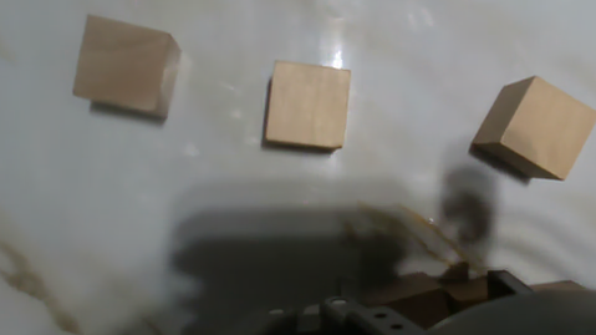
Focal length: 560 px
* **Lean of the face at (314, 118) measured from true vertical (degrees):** 87 deg
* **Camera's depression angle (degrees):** 87 deg
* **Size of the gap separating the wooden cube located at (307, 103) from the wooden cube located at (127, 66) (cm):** 3.7 centimeters
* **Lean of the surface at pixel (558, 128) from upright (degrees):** 89 deg
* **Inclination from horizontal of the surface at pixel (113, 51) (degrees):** 1 deg
